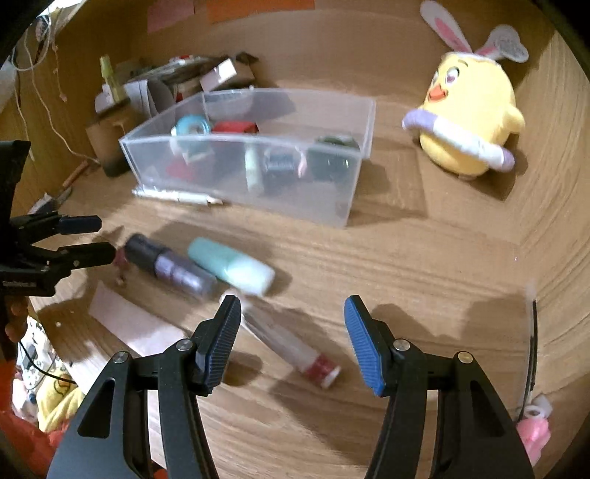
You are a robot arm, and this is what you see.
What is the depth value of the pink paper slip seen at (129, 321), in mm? roughly 127 millimeters
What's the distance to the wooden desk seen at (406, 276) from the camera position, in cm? roughly 15.5 centimeters
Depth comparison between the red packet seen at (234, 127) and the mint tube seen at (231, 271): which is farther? the red packet
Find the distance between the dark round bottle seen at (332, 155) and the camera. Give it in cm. roughly 13.7 centimeters
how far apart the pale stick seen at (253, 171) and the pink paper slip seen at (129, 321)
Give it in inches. roughly 5.9 inches
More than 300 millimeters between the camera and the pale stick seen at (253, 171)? no
